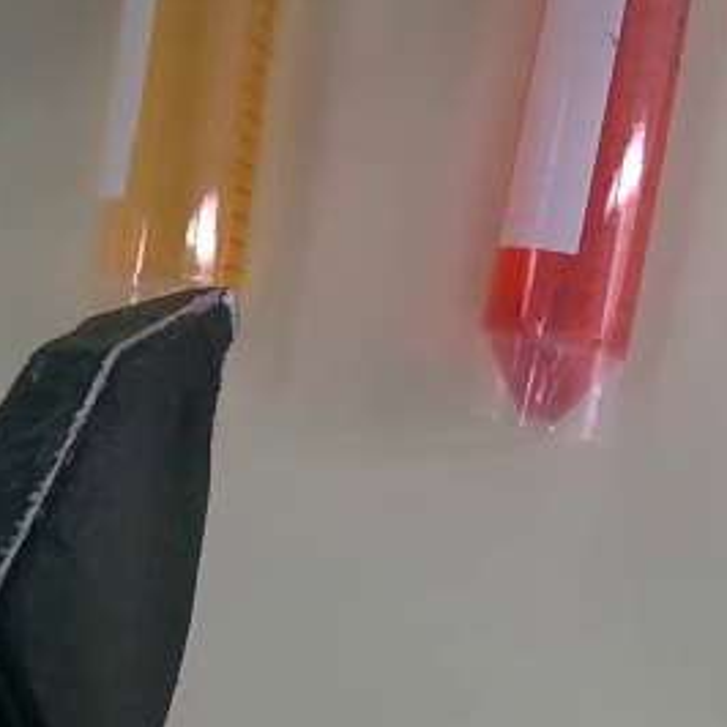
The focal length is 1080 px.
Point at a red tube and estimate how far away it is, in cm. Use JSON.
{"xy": [564, 288], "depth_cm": 19.4}
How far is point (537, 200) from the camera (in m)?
0.198
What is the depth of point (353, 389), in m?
0.206
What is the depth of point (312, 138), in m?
0.215
